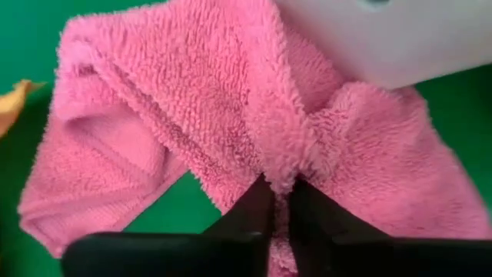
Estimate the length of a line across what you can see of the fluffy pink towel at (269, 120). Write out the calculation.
Real size ≈ 18.5 cm
Opposite edges: (46, 131), (426, 114)
Size in the image = √((426 − 46)² + (131 − 114)²) = 380 px
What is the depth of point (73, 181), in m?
0.115
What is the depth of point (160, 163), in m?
0.119
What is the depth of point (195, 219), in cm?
12.5
